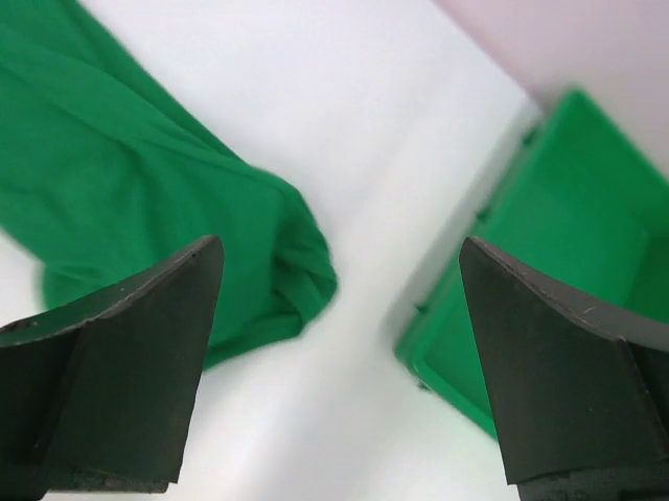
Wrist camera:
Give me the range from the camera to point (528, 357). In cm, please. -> 9.5cm
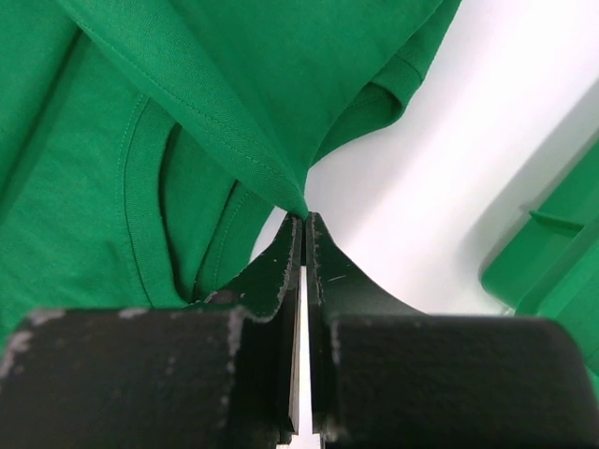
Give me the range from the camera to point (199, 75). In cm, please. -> 15.8cm
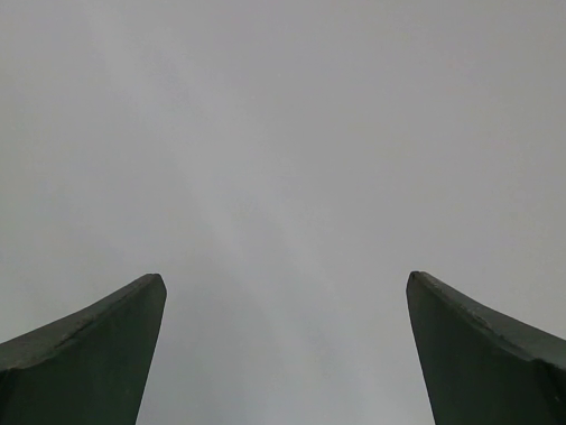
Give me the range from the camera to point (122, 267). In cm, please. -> 30.2cm
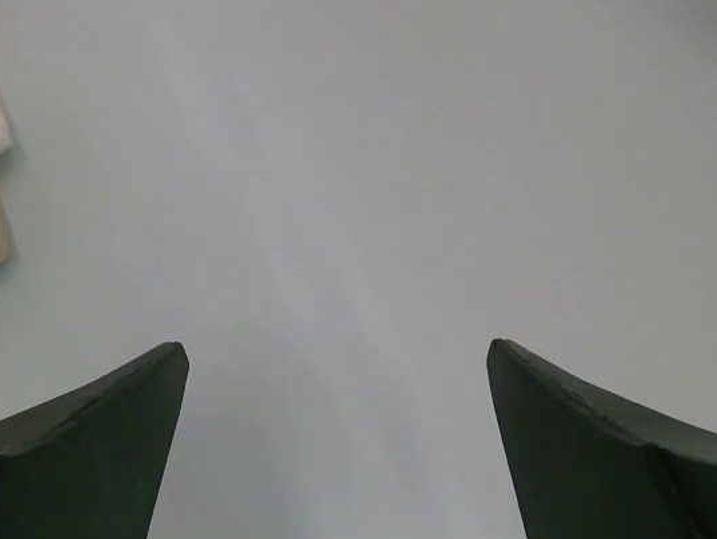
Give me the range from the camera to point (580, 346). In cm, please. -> 30.9cm
